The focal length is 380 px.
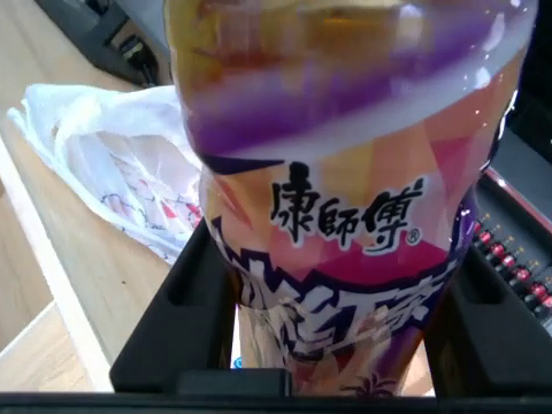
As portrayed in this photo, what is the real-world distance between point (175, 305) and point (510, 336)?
69 mm

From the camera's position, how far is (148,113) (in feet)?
1.881

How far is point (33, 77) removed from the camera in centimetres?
52.4

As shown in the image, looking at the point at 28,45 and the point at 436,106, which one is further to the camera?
the point at 28,45

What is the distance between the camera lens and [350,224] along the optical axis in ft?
0.212

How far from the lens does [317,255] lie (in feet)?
0.226

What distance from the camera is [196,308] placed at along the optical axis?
82mm

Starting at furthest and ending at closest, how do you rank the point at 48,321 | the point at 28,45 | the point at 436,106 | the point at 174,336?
the point at 28,45 > the point at 48,321 > the point at 174,336 > the point at 436,106

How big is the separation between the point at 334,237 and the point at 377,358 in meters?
0.039

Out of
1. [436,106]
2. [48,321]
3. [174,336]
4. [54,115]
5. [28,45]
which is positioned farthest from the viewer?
[28,45]

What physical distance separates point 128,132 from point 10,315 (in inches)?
32.55

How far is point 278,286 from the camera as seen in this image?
0.249 ft

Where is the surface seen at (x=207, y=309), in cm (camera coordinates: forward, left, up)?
(8.2, 1.4, -2.2)

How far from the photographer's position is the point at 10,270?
3.581 ft

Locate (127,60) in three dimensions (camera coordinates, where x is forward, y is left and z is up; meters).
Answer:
(0.915, 0.352, 0.349)

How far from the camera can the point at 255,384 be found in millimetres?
63

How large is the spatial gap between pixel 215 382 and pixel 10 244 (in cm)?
128.6

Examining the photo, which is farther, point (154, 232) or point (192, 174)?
point (192, 174)

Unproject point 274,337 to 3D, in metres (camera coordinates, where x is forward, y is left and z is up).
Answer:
(0.087, 0.000, -0.030)

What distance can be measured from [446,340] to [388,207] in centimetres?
4.0

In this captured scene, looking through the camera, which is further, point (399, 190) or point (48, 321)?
point (48, 321)

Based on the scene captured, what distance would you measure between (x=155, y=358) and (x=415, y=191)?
0.056 m

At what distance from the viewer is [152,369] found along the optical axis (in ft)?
0.227
